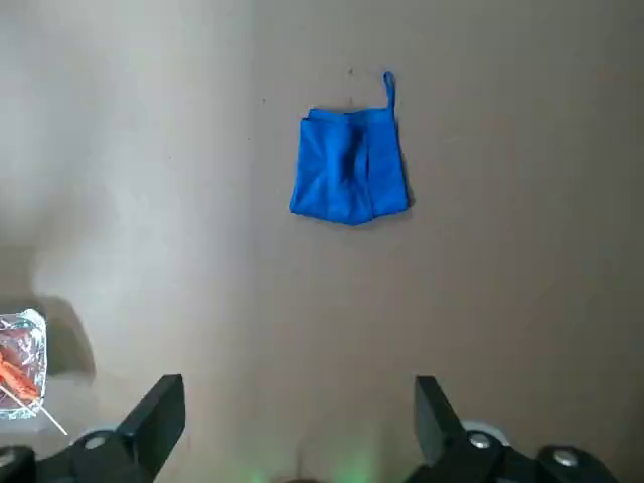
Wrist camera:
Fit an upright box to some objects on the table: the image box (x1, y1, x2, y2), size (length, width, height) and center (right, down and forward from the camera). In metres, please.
1. blue cloth: [290, 72, 409, 225]; [0.187, 0.159, 0.028]; [0.029, -0.116, 0.528] m

